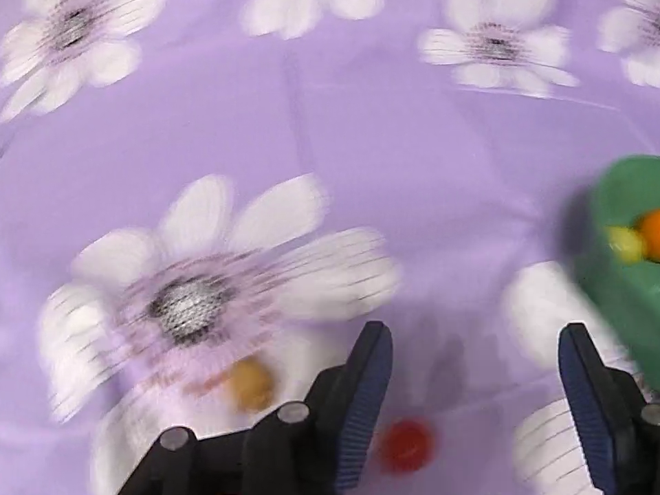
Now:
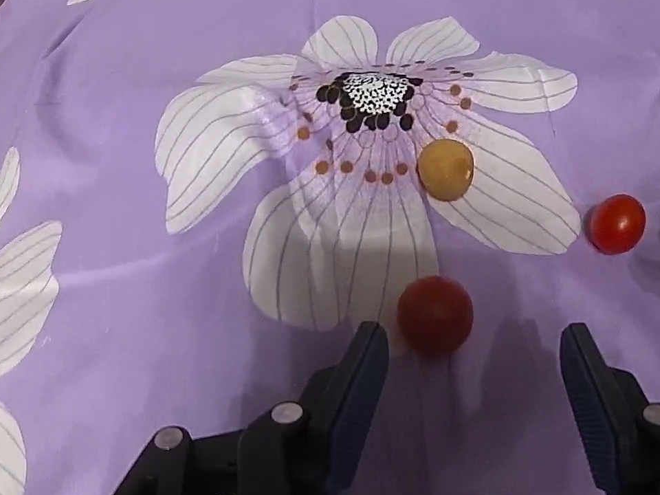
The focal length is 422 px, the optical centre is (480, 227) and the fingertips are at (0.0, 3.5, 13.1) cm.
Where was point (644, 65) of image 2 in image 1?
[502, 231]
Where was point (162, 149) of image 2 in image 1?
[45, 344]
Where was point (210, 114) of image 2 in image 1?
[69, 326]
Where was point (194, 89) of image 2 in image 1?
[63, 290]
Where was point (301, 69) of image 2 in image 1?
[145, 268]
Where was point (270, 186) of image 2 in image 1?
[110, 405]
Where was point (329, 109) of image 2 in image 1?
[156, 324]
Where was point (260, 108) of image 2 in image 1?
[103, 324]
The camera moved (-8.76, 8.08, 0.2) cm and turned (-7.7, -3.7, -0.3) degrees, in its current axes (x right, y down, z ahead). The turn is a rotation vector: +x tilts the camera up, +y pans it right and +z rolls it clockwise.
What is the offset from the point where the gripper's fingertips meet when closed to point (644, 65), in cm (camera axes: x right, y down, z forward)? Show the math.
Same point in image 1: (502, 231)
Lens distortion: too large to triangulate
Depth ~ 27.6 cm
Right of the camera ~ 12.0 cm
Down from the camera ~ -11.8 cm
From the fingertips = (right, down, depth) - fingertips = (12.0, -11.8, 27.6) - (0.0, 3.5, 13.1) = (12.0, -15.3, 14.5) cm
Between the fingers? no
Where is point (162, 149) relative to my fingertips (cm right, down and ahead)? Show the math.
Same point in image 1: (45, 344)
Lens distortion: too large to triangulate
Depth ~ 15.2 cm
Right of the camera ~ -14.7 cm
Down from the camera ~ -3.6 cm
From the fingertips = (right, down, depth) - fingertips = (-14.7, -3.6, 15.2) - (0.0, 3.5, 13.1) = (-14.7, -7.1, 2.1) cm
Between the fingers? no
